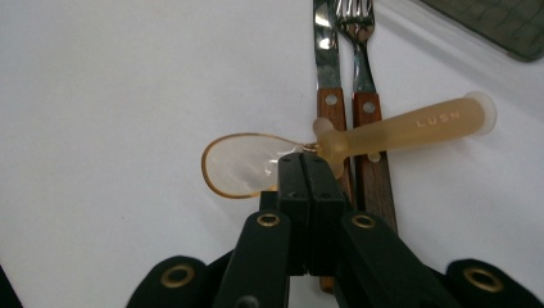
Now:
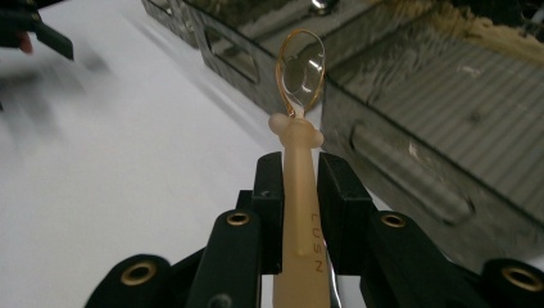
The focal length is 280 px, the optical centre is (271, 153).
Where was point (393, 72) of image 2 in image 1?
out of view
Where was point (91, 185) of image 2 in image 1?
[58, 15]
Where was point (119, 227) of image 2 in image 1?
[101, 51]
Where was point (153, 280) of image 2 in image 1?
on the gripper
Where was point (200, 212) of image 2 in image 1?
[199, 28]
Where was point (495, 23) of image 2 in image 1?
out of view
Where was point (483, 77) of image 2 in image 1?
out of view
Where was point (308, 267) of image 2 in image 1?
moved
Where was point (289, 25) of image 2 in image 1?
out of view
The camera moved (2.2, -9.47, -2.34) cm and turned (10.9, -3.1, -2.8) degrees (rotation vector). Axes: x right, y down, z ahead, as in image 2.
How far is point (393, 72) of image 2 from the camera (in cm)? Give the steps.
In image 1: out of view, so can't triangulate
Depth by eye ≈ 27.1 cm
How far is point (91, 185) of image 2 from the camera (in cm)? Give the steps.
In image 1: (58, 15)
Lens distortion: small
Without the rotation = (58, 15) rotated by (-10.9, 3.1, 2.8) degrees = (100, 71)
Shift in y = 71 - 185 = -114 px
Pixels from centre = 71 - 153 = -82 px
Depth = (focal length * move down - pixels from centre * move ahead) / shift = (280 * (-9.47) - (-82) * (-2.34)) / (-114) = (-2651.6 - 191.88) / (-114) = -2843.48 / (-114) = 24.9 cm
